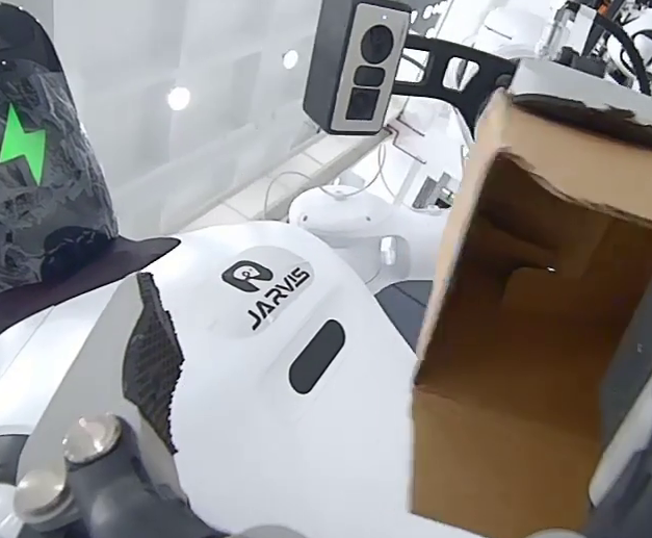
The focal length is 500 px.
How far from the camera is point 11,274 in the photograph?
1.387ft

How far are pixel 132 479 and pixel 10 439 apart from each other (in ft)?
1.010

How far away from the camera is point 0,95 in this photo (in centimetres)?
40.3

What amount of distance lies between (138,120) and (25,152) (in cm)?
508.0

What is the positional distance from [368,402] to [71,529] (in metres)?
0.308

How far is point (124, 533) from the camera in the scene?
7.2 cm

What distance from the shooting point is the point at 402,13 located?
21.9 centimetres

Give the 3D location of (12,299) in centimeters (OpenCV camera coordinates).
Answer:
(-23.8, 2.3, 42.8)

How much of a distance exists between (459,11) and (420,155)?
2.078 meters

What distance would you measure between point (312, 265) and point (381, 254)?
17.5cm

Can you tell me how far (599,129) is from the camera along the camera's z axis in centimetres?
14.1

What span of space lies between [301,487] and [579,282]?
229mm

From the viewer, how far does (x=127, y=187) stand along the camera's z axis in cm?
534.5

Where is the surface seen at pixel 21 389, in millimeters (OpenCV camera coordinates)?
(-188, 75, 347)

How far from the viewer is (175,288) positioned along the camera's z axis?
1.220 feet

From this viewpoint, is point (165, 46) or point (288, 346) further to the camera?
point (165, 46)

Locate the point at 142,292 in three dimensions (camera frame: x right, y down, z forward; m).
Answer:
(-0.039, 0.005, 0.117)

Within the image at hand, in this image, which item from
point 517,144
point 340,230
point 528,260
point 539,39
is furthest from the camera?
point 340,230

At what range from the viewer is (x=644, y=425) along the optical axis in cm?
6.9

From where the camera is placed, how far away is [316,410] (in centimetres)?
35.4

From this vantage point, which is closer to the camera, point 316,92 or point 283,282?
point 316,92

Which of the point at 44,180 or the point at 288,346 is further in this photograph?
the point at 44,180

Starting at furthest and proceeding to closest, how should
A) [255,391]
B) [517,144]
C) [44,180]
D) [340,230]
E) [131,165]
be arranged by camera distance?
[131,165] > [340,230] > [44,180] > [255,391] > [517,144]
